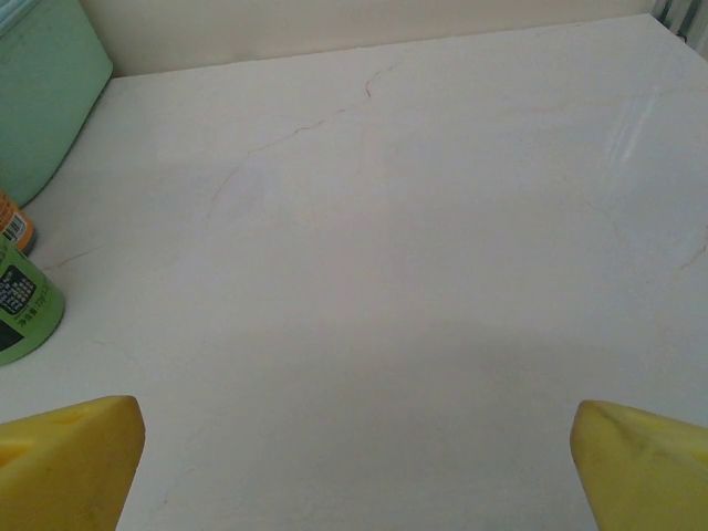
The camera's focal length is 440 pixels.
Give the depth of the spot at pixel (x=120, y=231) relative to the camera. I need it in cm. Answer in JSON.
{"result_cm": 25.3}
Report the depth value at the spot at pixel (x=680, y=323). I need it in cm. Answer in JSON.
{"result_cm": 18.0}
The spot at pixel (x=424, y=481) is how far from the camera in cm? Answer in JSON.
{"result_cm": 15.2}
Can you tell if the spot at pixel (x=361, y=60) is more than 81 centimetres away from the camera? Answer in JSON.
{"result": false}
